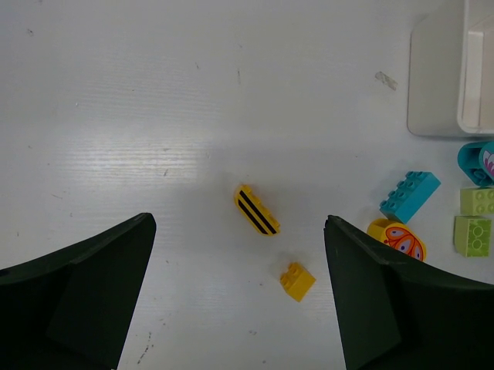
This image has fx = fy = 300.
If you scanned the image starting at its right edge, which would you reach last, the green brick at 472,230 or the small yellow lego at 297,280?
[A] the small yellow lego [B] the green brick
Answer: A
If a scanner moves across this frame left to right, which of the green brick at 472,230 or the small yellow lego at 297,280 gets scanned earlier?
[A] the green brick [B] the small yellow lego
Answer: B
